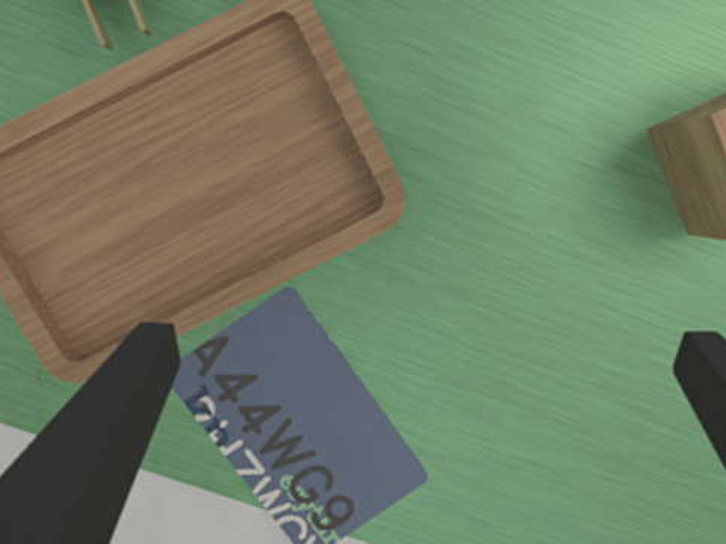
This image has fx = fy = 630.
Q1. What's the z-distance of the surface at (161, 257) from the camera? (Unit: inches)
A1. 8.3 in

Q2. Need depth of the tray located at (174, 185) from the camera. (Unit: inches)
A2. 8.2 in

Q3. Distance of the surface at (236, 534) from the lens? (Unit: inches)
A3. 9.0 in

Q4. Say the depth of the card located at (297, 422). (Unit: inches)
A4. 8.7 in

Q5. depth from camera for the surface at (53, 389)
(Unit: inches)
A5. 8.7 in

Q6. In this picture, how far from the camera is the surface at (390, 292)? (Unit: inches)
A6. 8.5 in

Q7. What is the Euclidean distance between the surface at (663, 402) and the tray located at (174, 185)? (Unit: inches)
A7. 7.3 in

